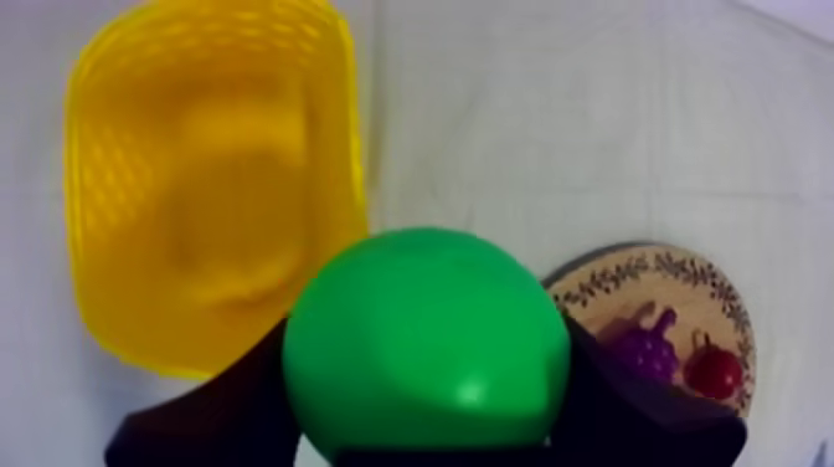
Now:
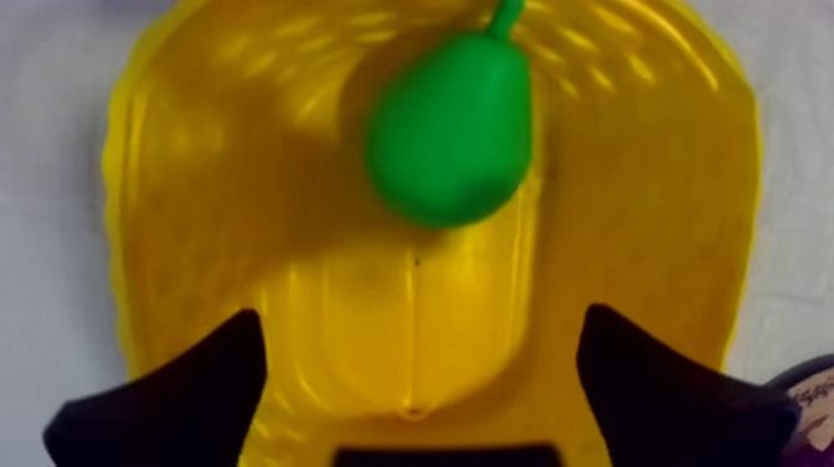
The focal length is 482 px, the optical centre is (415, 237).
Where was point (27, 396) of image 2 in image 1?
[9, 337]
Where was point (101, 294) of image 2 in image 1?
[62, 246]
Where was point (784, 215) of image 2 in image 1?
[530, 135]
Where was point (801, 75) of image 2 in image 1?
[528, 31]
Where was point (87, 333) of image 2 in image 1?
[52, 275]
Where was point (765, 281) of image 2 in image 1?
[524, 188]
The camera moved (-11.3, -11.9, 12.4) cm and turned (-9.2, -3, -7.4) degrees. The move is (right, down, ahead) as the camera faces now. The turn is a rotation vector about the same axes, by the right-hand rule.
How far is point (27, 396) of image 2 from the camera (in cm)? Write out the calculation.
Match in image 1: (9, 337)
Lens distortion: too large to triangulate
Depth ≈ 23.7 cm
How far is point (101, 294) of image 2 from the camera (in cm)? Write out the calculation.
Match in image 1: (62, 246)
Lens distortion: too large to triangulate
Depth ≈ 22.7 cm
